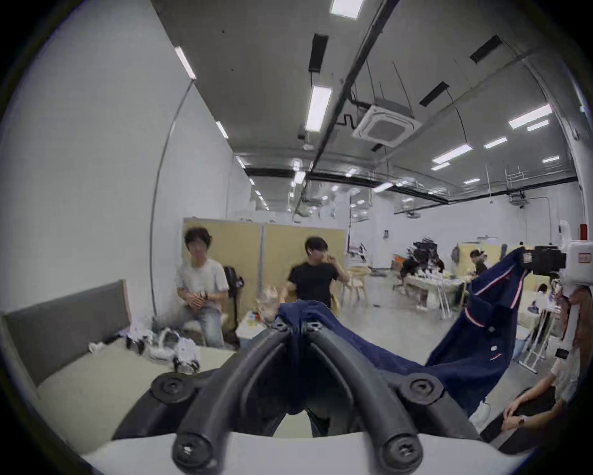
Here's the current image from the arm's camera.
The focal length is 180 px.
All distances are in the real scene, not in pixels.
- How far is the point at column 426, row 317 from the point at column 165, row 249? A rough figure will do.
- 4.1 meters
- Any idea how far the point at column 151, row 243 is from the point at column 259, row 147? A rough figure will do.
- 6.9 meters
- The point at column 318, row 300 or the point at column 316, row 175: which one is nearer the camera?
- The point at column 318, row 300
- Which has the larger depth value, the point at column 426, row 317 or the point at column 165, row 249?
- The point at column 426, row 317
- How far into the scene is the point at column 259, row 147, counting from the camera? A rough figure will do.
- 7.0 meters
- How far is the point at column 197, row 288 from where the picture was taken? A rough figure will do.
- 1.3 meters
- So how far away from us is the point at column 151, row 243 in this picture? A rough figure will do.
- 1.3 meters
